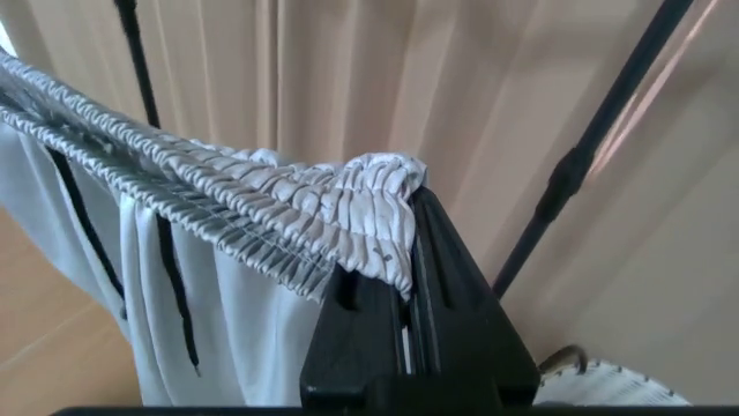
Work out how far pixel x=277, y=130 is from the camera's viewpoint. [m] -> Approximately 0.939m.
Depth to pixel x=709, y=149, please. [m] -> Approximately 0.575m.
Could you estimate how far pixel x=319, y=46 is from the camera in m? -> Approximately 0.747m.
